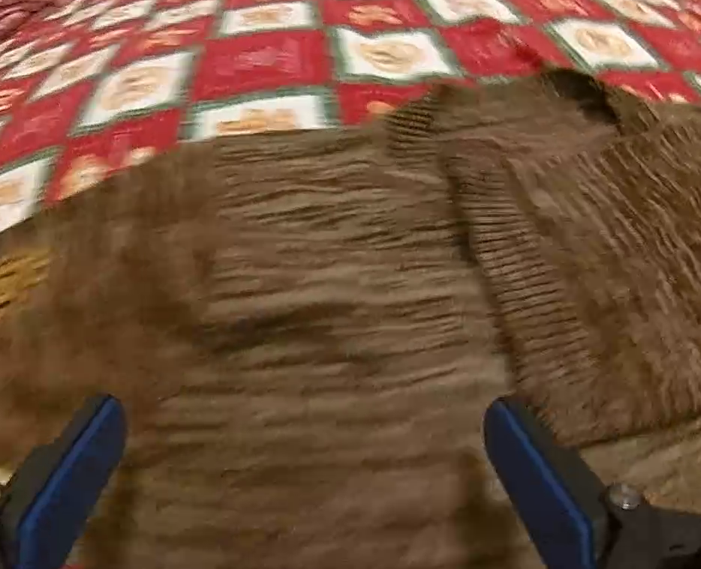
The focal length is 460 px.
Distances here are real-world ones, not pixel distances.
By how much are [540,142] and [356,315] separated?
0.476 ft

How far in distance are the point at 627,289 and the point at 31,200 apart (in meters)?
0.321

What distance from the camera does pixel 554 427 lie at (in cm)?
13.5

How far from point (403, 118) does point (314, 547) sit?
0.682ft

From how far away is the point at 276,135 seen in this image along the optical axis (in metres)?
0.233

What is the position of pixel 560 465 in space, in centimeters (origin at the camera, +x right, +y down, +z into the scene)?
(4.4, 3.7, 8.2)

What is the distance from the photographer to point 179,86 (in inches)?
11.52

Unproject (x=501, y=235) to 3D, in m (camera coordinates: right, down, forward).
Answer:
(0.065, -0.020, 0.187)

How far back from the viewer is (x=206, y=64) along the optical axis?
31.0 centimetres

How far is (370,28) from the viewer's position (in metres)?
0.333

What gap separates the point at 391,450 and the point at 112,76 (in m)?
0.368

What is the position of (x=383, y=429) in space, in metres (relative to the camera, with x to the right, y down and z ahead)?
(0.011, 0.046, 0.140)

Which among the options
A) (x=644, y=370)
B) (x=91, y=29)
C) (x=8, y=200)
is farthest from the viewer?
(x=91, y=29)

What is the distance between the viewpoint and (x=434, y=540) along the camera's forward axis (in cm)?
11.6

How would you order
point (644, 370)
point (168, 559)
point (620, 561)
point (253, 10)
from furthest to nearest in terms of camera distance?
1. point (253, 10)
2. point (644, 370)
3. point (168, 559)
4. point (620, 561)

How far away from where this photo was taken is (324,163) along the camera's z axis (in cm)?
21.5

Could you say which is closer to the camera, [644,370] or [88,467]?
[88,467]

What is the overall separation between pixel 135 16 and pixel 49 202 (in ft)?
1.178

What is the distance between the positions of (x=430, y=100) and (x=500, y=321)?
148 mm

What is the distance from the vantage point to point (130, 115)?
0.898 ft

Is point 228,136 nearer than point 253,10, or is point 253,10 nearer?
point 228,136

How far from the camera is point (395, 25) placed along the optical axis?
335mm

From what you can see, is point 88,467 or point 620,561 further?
point 88,467
